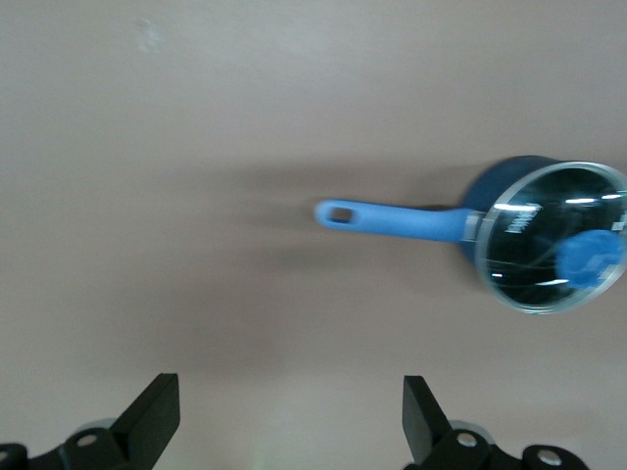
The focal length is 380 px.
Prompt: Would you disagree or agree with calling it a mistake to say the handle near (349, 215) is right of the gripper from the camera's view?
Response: disagree

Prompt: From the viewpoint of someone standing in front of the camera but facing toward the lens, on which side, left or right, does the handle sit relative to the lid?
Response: right

